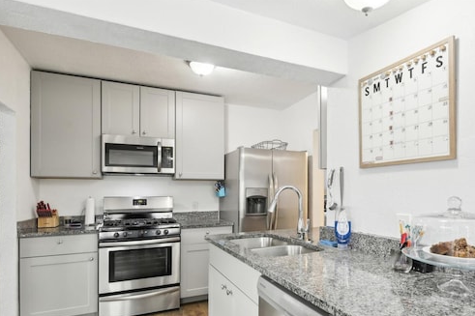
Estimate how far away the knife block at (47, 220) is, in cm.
285.2
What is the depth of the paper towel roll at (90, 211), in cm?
306.9
